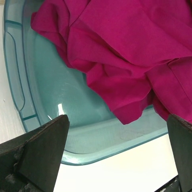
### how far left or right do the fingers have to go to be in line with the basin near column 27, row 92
left 96 millimetres

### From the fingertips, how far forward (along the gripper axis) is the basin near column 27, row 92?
40 millimetres

